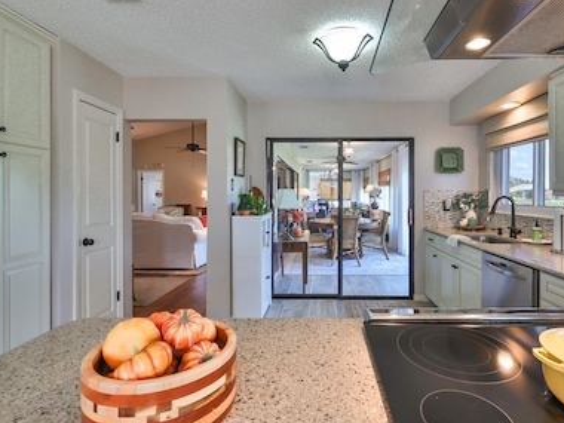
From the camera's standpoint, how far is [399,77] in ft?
9.60

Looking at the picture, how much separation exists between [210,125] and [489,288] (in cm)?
271

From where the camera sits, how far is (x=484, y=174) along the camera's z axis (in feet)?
11.7

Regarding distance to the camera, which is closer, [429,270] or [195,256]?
[429,270]

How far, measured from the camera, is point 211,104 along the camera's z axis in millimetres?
3194

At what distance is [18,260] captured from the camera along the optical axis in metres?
2.33

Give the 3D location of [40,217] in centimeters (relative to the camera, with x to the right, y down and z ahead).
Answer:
(-162, 2, 250)

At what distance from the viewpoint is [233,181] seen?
3.46 meters

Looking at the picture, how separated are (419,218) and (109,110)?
337 centimetres

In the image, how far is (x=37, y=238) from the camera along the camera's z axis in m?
2.48

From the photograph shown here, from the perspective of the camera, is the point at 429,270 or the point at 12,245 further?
the point at 429,270

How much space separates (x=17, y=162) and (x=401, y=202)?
430 cm

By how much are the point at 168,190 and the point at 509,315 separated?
890cm

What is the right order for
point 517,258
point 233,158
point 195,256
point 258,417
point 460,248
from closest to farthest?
1. point 258,417
2. point 517,258
3. point 460,248
4. point 233,158
5. point 195,256

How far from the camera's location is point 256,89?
3.49m

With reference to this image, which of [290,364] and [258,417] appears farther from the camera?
[290,364]

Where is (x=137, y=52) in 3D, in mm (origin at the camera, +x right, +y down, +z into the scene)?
(-1109, -1263, 2710)

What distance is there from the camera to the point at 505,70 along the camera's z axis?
250cm

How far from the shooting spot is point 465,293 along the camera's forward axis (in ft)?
8.94

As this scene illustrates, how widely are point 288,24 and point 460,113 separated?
228 cm

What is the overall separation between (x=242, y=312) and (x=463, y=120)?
3.10 metres

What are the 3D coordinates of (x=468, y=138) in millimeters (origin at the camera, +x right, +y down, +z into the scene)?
(2212, -866, 3647)

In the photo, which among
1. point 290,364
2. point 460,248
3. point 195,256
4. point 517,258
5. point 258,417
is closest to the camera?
point 258,417
